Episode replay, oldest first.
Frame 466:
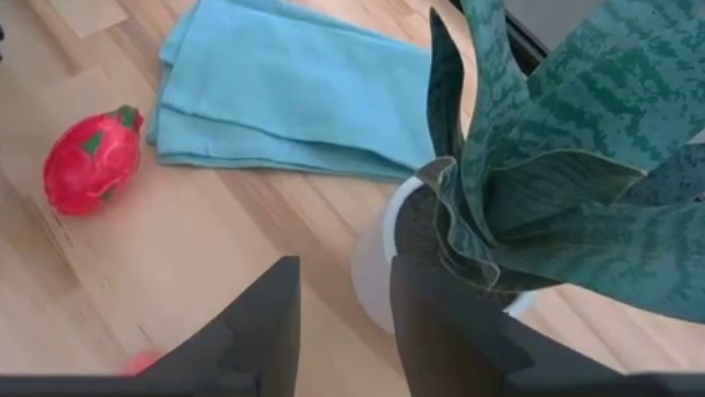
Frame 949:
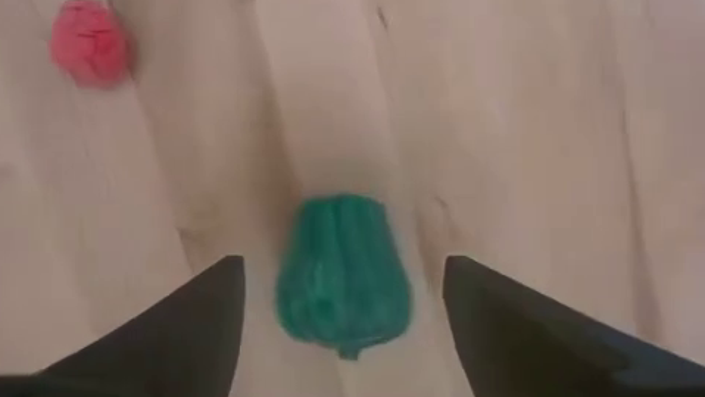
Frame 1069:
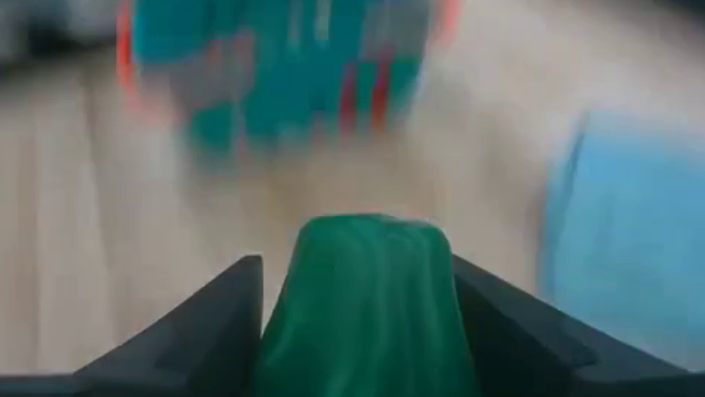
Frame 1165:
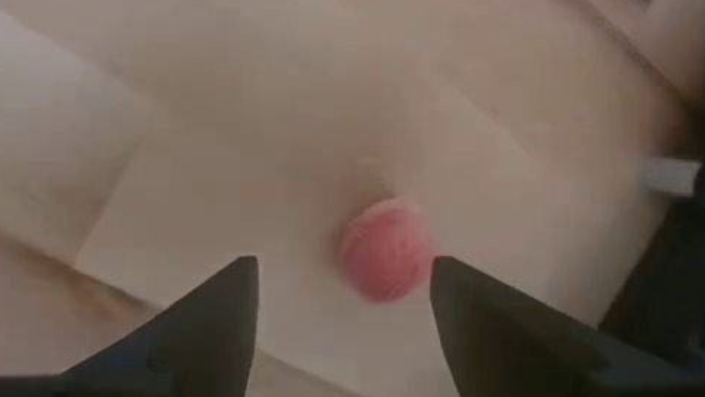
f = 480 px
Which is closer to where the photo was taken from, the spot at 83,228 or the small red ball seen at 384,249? It looks like the spot at 83,228 is nearer.
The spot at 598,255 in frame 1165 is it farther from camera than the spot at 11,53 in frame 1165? yep
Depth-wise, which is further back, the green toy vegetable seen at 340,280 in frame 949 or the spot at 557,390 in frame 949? The more distant is the green toy vegetable seen at 340,280 in frame 949.
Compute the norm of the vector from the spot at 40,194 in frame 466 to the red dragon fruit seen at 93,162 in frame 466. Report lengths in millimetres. Looks like 60 mm.
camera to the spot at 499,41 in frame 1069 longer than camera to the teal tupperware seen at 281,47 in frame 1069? yep
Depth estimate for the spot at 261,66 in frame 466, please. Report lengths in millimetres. Roughly 356 mm.
